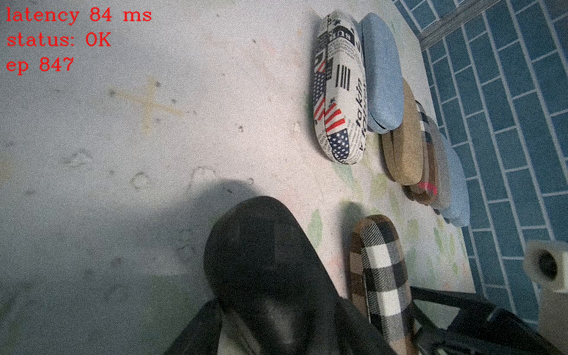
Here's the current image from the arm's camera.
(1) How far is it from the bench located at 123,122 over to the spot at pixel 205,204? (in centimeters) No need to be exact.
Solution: The actual distance between the bench located at 123,122 and the spot at pixel 205,204 is close to 5 cm.
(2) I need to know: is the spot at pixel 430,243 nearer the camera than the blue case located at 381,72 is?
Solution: No.
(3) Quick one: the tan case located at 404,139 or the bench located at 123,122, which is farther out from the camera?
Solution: When the bench located at 123,122 and the tan case located at 404,139 are compared by camera distance, the farther is the tan case.
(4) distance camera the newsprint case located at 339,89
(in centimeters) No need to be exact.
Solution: The distance from the camera to the newsprint case located at 339,89 comes out to 17 cm.
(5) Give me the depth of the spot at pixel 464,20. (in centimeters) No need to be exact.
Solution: In camera coordinates, the spot at pixel 464,20 has a depth of 54 cm.
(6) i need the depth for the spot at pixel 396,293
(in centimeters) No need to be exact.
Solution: The depth of the spot at pixel 396,293 is 16 cm.
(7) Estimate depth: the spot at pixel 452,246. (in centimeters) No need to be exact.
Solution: The depth of the spot at pixel 452,246 is 42 cm.
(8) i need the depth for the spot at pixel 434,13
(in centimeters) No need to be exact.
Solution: The range from the camera to the spot at pixel 434,13 is 54 cm.
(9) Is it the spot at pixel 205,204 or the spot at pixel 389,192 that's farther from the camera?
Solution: Checking the spot at pixel 205,204 against the spot at pixel 389,192, the farther from the camera turns out to be the spot at pixel 389,192.
